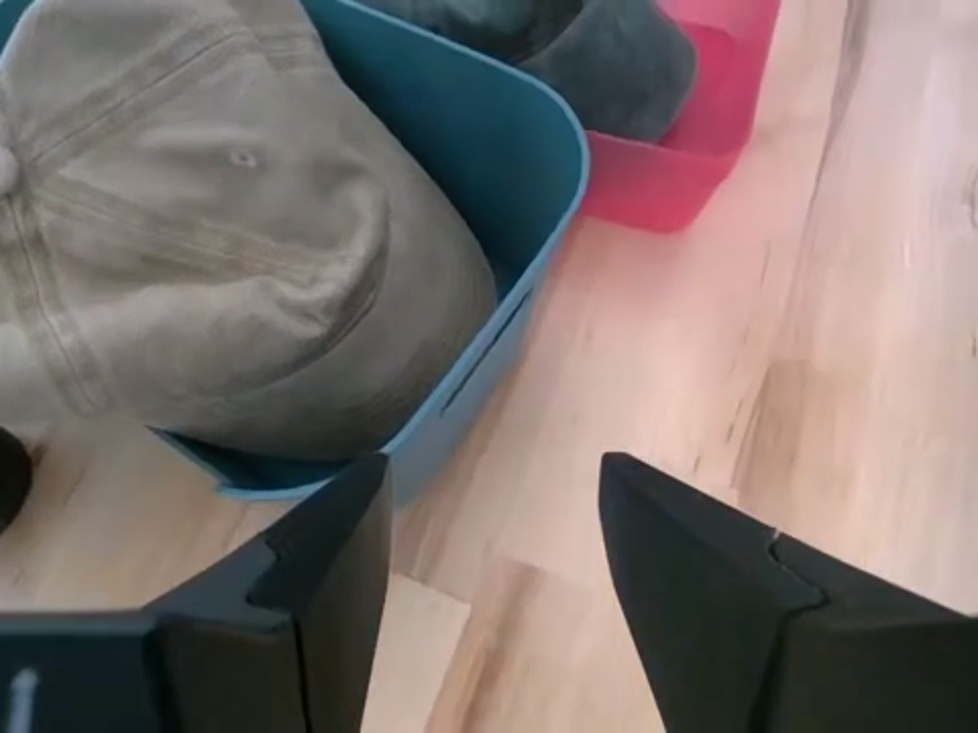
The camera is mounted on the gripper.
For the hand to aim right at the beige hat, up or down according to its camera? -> up
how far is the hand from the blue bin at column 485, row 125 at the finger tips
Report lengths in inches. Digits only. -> 8.1
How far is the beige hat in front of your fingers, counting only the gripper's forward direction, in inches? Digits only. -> 4.7
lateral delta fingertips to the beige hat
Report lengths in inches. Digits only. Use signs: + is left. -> +3.4
